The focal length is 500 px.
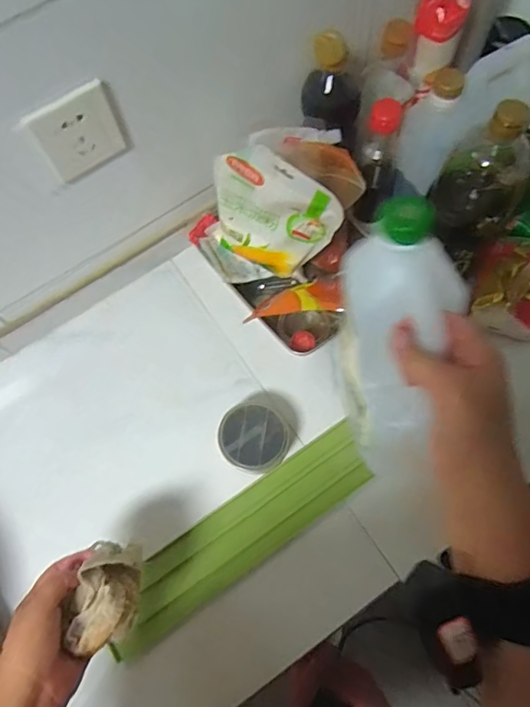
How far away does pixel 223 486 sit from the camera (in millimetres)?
645

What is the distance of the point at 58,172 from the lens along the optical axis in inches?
20.82

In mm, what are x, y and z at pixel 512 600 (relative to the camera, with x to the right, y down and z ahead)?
(151, 150, 307)

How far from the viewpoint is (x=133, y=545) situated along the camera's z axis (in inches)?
21.07

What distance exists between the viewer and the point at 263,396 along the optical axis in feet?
2.214

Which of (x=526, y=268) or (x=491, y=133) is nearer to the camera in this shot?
(x=491, y=133)

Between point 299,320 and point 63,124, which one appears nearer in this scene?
point 63,124

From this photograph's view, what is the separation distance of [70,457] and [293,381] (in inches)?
12.56

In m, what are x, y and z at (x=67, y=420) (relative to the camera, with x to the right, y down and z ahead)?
(-0.274, 0.093, 0.700)

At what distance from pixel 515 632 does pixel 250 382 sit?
43.5 centimetres

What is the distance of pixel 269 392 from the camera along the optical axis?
675mm

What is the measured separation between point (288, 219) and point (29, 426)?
44.7 centimetres

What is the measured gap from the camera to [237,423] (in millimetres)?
610

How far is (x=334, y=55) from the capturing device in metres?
0.552

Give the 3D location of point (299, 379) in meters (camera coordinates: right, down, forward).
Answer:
(0.047, 0.036, 0.694)

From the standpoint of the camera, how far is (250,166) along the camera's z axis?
1.802ft

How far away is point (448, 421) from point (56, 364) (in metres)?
0.573

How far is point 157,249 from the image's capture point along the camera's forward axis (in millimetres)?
762

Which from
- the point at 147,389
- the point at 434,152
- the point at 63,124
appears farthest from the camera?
the point at 147,389

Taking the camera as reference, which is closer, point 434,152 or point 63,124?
point 63,124

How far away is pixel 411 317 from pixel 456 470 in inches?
4.29

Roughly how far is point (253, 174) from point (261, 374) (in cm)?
26.3

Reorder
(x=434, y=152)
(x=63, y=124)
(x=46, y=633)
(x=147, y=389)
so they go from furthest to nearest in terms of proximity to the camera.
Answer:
1. (x=147, y=389)
2. (x=434, y=152)
3. (x=63, y=124)
4. (x=46, y=633)
